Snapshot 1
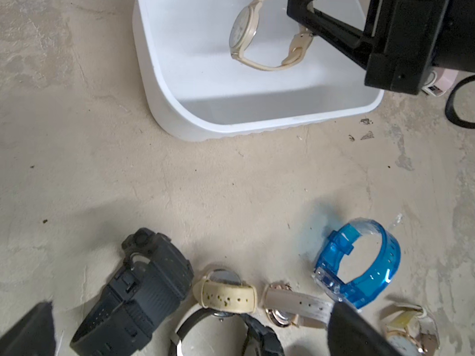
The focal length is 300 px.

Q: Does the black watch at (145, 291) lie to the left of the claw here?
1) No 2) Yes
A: 2) Yes
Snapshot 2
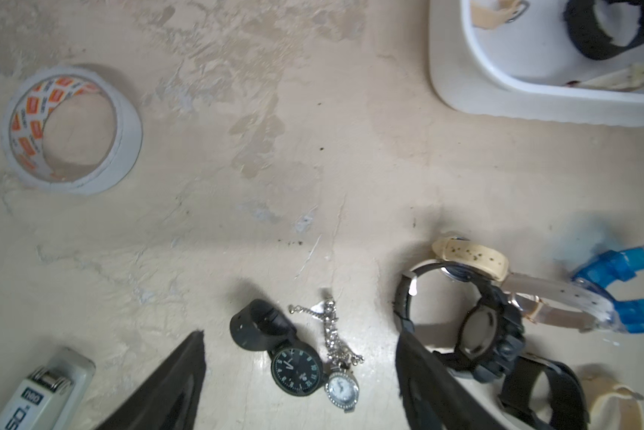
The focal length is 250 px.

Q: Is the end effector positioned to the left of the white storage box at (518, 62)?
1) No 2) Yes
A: 2) Yes
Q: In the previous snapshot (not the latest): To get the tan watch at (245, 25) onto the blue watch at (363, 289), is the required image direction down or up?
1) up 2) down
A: 2) down
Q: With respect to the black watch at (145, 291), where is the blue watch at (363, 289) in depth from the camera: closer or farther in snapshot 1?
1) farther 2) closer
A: 1) farther
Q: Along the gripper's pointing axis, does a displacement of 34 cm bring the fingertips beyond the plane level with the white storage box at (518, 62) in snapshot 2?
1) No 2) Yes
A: 2) Yes
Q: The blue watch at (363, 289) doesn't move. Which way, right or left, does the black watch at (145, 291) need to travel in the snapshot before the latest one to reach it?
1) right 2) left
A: 1) right
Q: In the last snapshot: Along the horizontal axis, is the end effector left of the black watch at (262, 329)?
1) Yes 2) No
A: 2) No
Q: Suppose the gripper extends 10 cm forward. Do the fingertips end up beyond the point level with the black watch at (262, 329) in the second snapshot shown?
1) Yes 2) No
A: 1) Yes
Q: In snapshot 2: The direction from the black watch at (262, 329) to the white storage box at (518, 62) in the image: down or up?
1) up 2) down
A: 1) up
